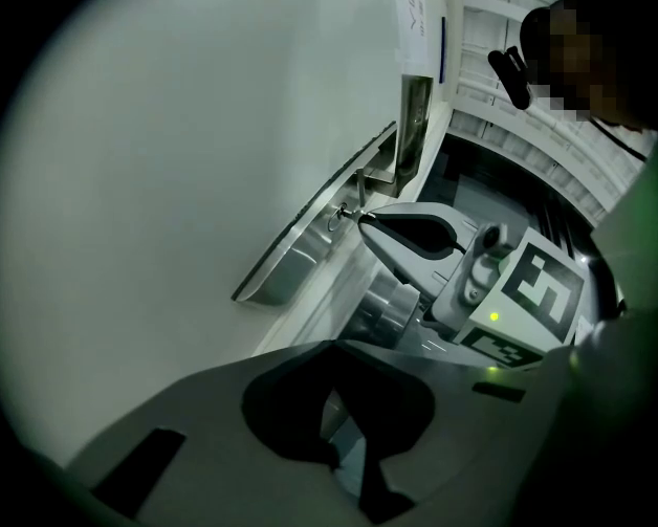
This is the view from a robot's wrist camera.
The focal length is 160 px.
Query: I need to know which of pixel (206,214) and pixel (240,292) is farther from the camera.
Result: pixel (240,292)
Query: Tell me the distance between pixel (206,214) and pixel (238,209). Measure in inches.
Result: 0.8 in
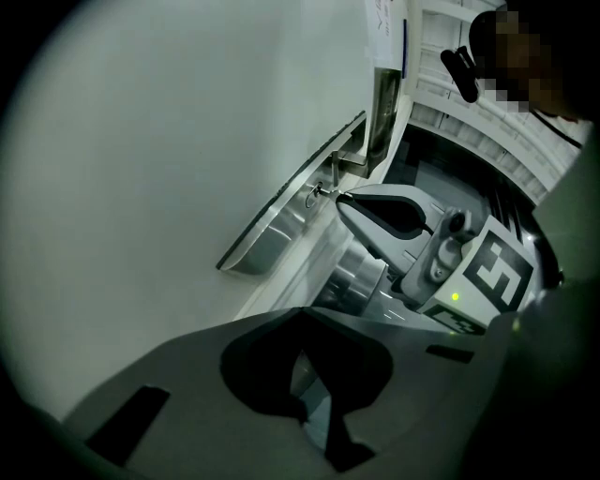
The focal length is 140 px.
Query: I need to know which of pixel (235,281) and pixel (387,226) is farther from the camera.
Result: pixel (235,281)
Query: Tell me the distance between pixel (387,226) and pixel (339,122). Measure in inches.
Result: 6.2 in
